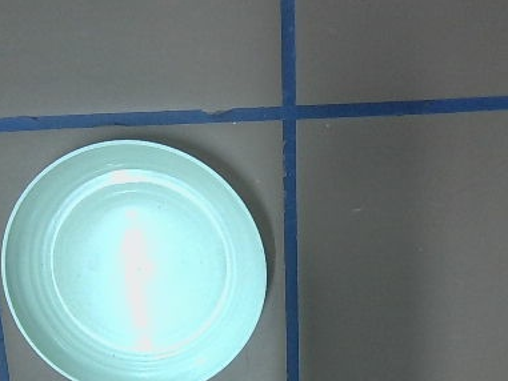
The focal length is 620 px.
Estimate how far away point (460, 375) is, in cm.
50.3
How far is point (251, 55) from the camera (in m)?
0.446
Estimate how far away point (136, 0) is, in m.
0.439
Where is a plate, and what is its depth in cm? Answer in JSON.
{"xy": [135, 268], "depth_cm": 48.0}
